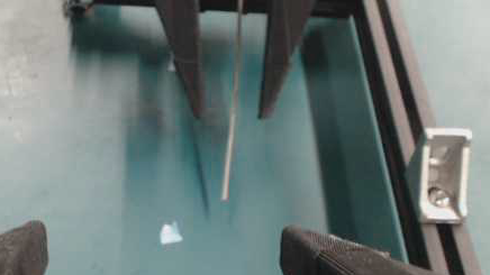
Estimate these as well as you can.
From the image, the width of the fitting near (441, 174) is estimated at one inch.
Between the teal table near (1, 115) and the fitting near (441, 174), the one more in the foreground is the fitting.
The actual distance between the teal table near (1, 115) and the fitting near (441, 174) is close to nine inches.
